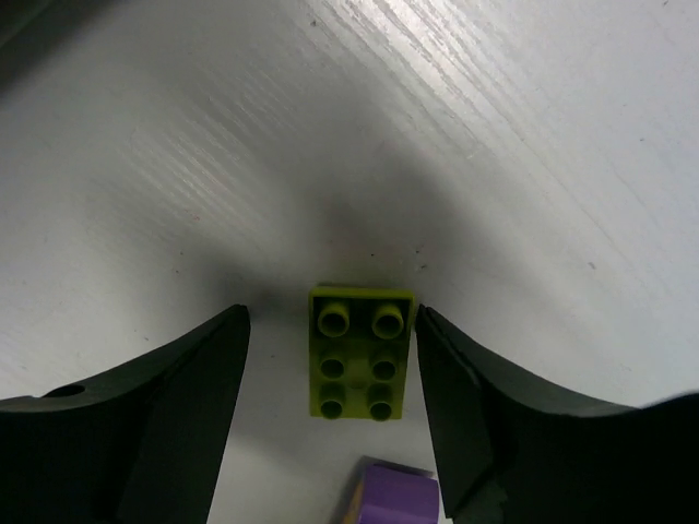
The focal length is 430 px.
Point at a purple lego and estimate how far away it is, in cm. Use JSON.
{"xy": [389, 496], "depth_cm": 16.7}
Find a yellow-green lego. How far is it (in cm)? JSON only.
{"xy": [360, 326], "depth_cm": 13.9}
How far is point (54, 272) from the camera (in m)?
0.146
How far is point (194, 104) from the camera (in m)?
0.124
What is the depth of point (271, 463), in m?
0.179
